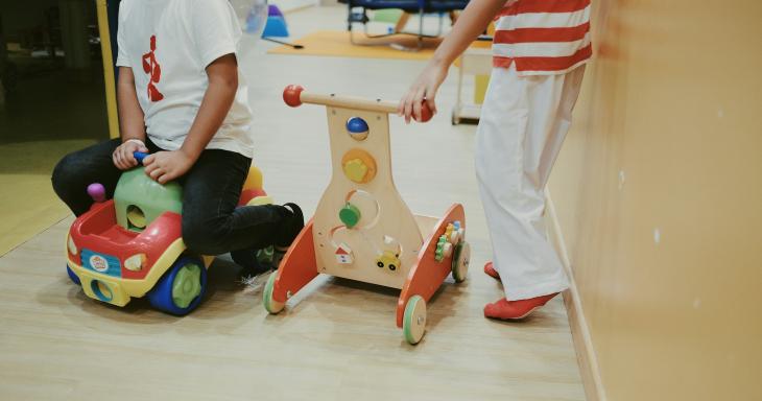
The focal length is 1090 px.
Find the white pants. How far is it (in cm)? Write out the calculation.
Pixel: (522, 173)
Opposite edges: (520, 299), (526, 77)
Apparent size = sqrt((526 - 520)^2 + (299 - 77)^2) = 222 px
Actual size ≈ 42.9 cm
Depth = focal length * actual size / apparent size = 1090 * 42.9 / 222 = 210.6 cm
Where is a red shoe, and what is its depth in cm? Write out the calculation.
Pixel: (516, 307)
Opposite edges: (484, 314), (557, 293)
Apparent size = sqrt((557 - 484)^2 + (314 - 293)^2) = 76 px
Actual size ≈ 15.3 cm
Depth = focal length * actual size / apparent size = 1090 * 15.3 / 76 = 219.4 cm
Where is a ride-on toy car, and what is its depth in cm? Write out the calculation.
Pixel: (141, 244)
Opposite edges: (68, 267), (270, 201)
Apparent size = sqrt((270 - 68)^2 + (267 - 201)^2) = 213 px
Actual size ≈ 42.7 cm
Depth = focal length * actual size / apparent size = 1090 * 42.7 / 213 = 218.5 cm
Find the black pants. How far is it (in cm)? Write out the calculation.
Pixel: (198, 199)
Opposite edges: (58, 164), (299, 229)
Apparent size = sqrt((299 - 58)^2 + (229 - 164)^2) = 250 px
Actual size ≈ 51.4 cm
Depth = focal length * actual size / apparent size = 1090 * 51.4 / 250 = 224.1 cm
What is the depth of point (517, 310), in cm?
219.4
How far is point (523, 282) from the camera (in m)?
2.163
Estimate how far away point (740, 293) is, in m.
1.399
